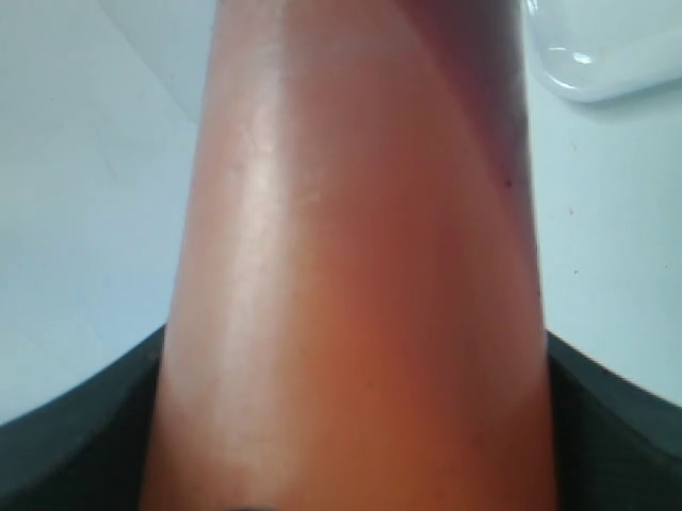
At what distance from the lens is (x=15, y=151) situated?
40.9 centimetres

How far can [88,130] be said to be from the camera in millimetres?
436

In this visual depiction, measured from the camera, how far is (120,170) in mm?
446

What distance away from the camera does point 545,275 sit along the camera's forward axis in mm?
303

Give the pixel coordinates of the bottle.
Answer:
(357,267)

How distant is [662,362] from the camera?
0.260 m

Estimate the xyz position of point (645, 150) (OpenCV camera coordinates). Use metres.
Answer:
(0.133, -0.035, 0.231)

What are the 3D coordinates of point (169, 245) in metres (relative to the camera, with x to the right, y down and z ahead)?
(-0.149, 0.012, 0.463)

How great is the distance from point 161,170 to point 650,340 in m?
0.386

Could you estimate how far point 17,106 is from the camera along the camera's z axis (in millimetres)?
410

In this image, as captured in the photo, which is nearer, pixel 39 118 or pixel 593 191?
pixel 593 191

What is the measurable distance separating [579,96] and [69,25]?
39.5cm

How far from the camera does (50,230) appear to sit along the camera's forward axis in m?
0.418

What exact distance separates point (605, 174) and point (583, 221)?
3.0 cm

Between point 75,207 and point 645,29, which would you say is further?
point 75,207

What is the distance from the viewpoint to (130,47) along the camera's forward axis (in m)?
0.460

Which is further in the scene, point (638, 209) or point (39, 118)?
point (39, 118)
